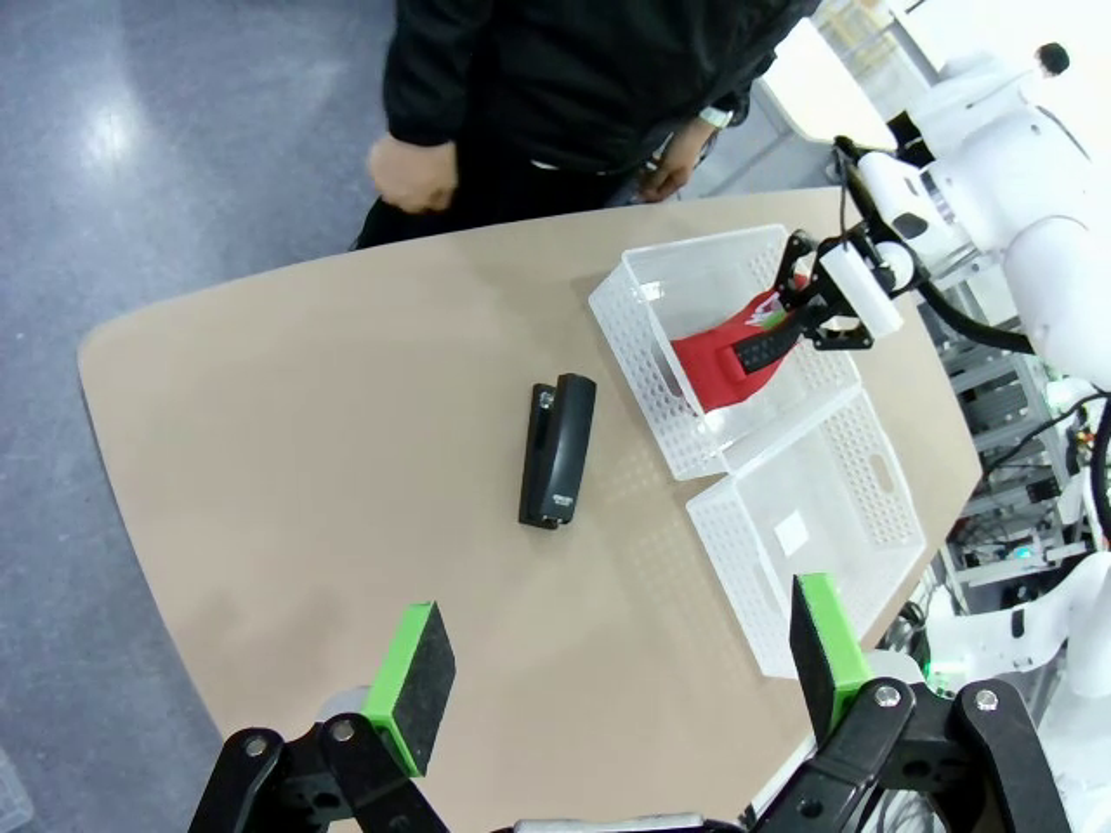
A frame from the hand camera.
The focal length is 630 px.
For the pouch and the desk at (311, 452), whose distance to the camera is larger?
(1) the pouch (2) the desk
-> 1
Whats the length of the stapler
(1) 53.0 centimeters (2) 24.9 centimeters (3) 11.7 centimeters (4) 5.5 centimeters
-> 3
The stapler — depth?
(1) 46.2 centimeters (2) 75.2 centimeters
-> 1
